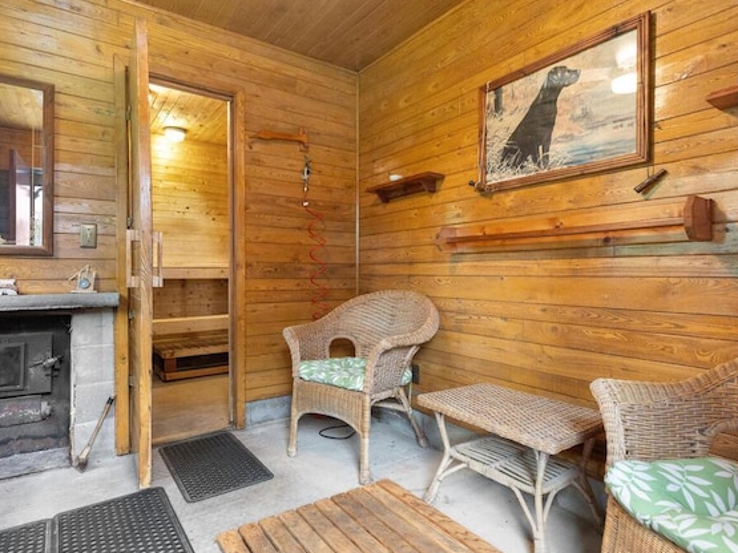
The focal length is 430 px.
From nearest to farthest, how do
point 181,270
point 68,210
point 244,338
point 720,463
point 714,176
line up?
1. point 720,463
2. point 714,176
3. point 68,210
4. point 244,338
5. point 181,270

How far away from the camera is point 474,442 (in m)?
1.97

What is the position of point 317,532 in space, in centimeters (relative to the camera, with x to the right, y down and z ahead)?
(-20, 99, 165)

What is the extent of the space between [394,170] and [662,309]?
1877mm

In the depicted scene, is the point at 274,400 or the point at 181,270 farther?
the point at 181,270

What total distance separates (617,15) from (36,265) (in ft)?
9.65

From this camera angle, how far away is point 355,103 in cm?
337

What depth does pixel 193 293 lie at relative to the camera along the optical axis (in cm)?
497

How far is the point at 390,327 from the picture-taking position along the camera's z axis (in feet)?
8.83

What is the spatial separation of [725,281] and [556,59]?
1186 mm

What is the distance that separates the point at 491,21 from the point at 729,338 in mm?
1878

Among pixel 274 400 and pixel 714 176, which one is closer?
pixel 714 176

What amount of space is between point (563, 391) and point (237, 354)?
77.2 inches

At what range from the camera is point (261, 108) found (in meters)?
2.94

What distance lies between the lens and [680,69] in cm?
161

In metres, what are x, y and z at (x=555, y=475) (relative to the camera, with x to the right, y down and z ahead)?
(0.69, 0.74, 1.59)

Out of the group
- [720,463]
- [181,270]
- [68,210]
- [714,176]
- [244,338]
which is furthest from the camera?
[181,270]

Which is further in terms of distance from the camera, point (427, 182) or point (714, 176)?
point (427, 182)

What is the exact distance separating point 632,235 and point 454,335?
3.62 ft

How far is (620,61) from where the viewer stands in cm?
177

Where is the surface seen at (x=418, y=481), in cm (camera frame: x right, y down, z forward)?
(24, 102, 211)

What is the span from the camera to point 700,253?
5.07 ft

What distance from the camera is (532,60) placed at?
2.13 metres
